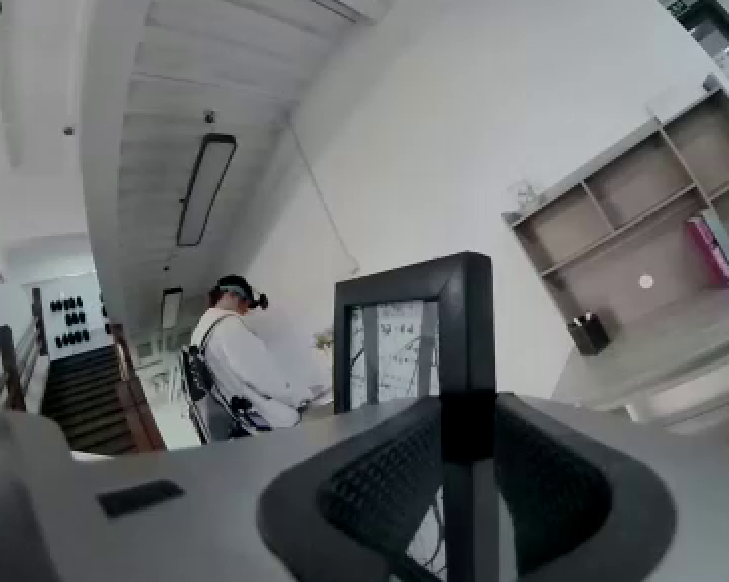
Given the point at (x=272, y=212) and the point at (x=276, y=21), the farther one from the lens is the point at (x=272, y=212).
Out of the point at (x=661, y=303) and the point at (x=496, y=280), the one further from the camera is the point at (x=496, y=280).
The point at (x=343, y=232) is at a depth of 192 cm.
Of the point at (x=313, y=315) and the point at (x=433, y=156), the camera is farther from the point at (x=313, y=315).
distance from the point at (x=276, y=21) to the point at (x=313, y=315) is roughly 196 cm
